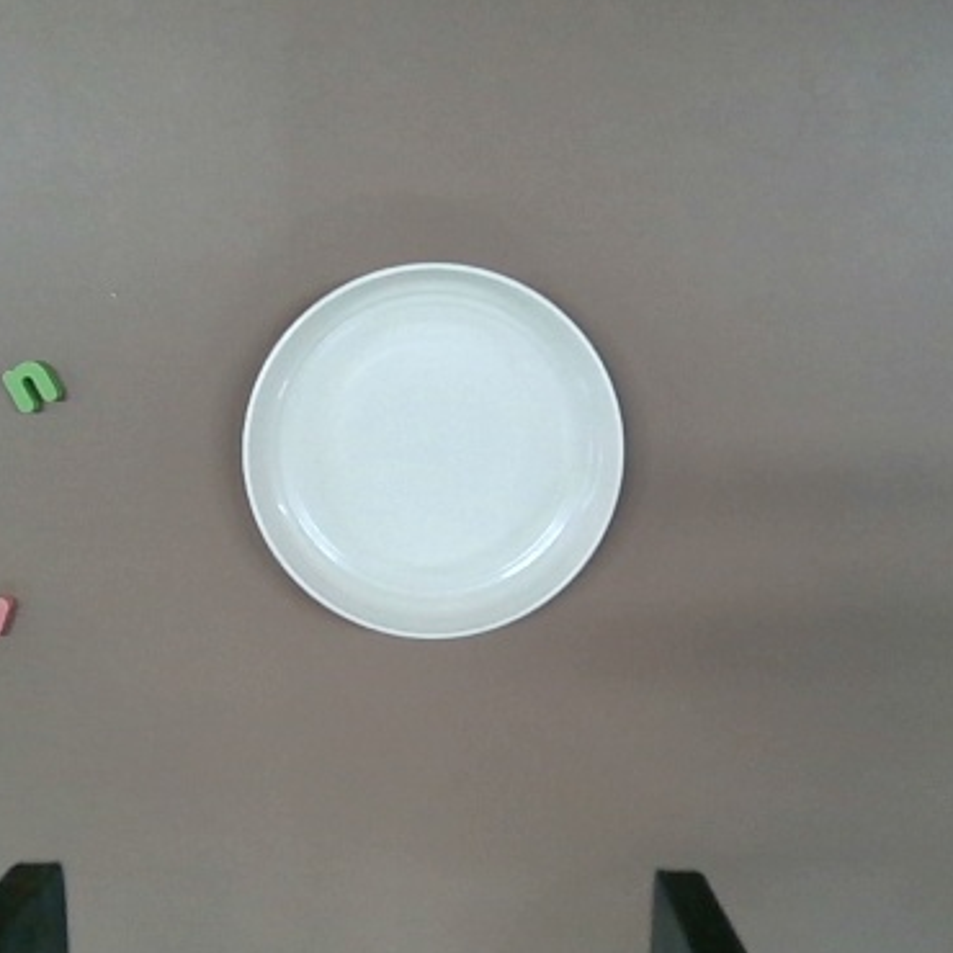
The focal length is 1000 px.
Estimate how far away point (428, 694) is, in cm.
57.7
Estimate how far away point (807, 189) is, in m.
0.51
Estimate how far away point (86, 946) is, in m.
0.62
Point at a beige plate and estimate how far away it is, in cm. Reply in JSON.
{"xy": [436, 446], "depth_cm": 53.6}
